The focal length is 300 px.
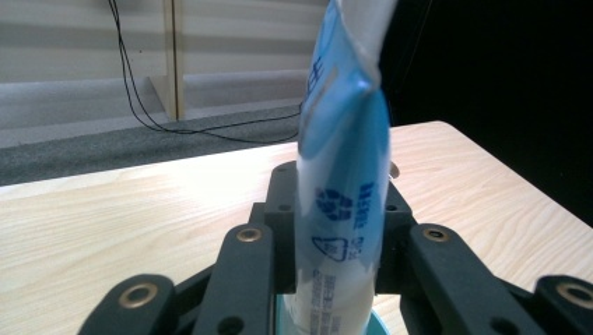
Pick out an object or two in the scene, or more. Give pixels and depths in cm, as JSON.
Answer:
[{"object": "tube", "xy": [343, 210], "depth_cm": 5.9}]

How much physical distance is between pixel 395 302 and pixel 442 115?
3.980 feet

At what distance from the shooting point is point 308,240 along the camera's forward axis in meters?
0.07

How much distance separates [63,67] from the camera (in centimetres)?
109.9

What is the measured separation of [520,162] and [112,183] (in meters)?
1.24

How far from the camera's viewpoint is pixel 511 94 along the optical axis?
3.471 ft

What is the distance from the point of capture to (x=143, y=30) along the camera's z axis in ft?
3.81

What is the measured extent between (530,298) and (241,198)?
305mm

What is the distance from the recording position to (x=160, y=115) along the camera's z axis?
59.32 inches

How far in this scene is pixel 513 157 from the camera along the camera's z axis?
1.09 m

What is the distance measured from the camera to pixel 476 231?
1.288 ft

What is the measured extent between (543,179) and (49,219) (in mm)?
1292

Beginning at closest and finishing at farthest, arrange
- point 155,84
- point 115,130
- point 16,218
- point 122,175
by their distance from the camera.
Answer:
point 16,218
point 122,175
point 115,130
point 155,84

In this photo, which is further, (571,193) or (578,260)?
(571,193)

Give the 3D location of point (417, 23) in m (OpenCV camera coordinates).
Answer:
(0.514, -0.619, 1.288)

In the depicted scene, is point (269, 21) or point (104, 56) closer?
point (104, 56)

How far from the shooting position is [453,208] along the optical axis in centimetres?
41.8

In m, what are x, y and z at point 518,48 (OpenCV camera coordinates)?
(0.743, -0.403, 1.011)
